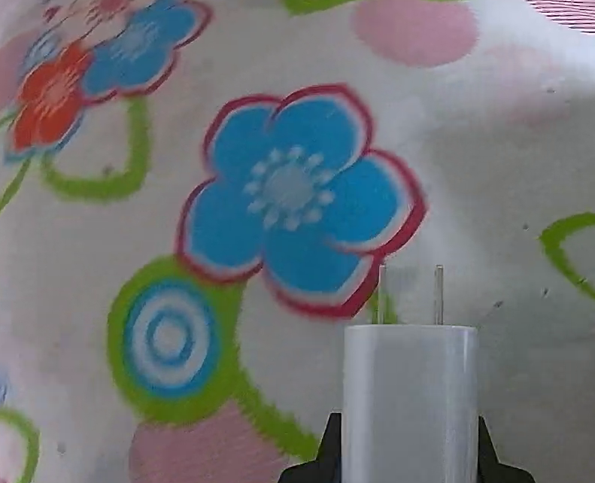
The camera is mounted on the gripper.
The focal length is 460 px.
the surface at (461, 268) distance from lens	0.14 m
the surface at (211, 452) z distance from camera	0.14 m
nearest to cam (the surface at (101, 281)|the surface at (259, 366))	The surface at (259, 366)
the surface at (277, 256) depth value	0.16 m
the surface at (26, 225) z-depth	0.18 m
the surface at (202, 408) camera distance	0.14 m
